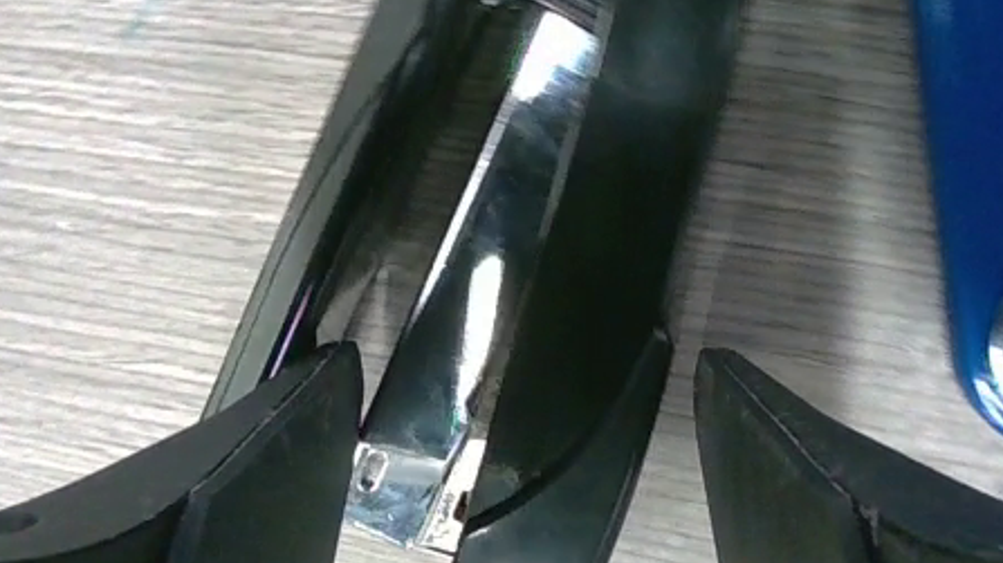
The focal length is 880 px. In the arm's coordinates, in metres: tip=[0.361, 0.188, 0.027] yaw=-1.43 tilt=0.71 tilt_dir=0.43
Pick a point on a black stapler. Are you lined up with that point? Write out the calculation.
Black stapler: pixel (595, 162)
Where the gripper would land, going straight down: (524, 366)
Error right in the image: about 0.014 m
Error up in the image: about 0.035 m
Image right, in the arm's axes = (cos(yaw), sin(yaw)) = (cos(-1.43), sin(-1.43)) = (0.140, -0.990)
Image up, in the arm's axes = (-sin(yaw), cos(yaw)) = (0.990, 0.140)
Move = error right * image right + error up * image up = 0.014 * (0.140, -0.990) + 0.035 * (0.990, 0.140) = (0.037, -0.009) m
Target = tip + move = (0.361, 0.188) + (0.037, -0.009) = (0.398, 0.179) m
Length of the move = sqrt(0.037^2 + (-0.009)^2) = 0.038 m
Lined up (within 0.02 m)? 0.038 >= 0.02, so no
